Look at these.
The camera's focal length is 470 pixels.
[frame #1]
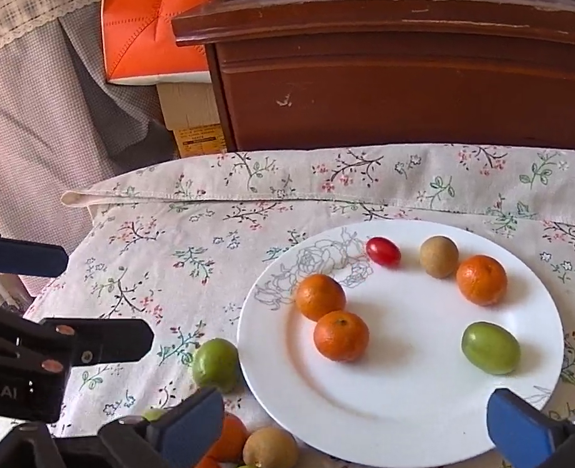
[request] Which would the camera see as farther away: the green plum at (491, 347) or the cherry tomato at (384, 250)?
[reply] the cherry tomato
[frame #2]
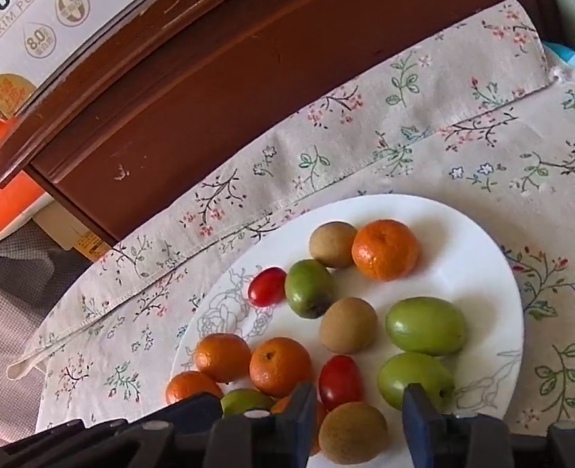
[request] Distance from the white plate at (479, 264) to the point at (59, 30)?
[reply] approx. 361 mm
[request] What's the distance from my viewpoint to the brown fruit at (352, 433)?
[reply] approx. 167 mm
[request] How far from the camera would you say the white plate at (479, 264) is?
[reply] approx. 210 mm
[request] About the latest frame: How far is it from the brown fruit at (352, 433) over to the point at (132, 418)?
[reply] approx. 196 mm
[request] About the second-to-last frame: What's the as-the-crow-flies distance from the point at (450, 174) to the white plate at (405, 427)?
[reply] approx. 231 mm
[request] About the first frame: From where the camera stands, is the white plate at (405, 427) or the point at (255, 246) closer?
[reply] the white plate at (405, 427)
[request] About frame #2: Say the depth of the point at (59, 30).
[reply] approx. 329 mm
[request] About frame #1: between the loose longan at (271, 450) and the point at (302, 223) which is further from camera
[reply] the point at (302, 223)
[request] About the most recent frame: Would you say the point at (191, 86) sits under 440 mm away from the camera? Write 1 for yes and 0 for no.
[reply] 1
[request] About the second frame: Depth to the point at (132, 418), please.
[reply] approx. 299 mm
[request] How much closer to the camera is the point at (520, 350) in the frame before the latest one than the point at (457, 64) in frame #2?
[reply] 52 mm
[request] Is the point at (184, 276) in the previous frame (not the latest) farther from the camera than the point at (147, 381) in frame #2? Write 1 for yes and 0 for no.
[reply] 1
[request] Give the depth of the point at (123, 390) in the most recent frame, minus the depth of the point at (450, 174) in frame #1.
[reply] -57 mm
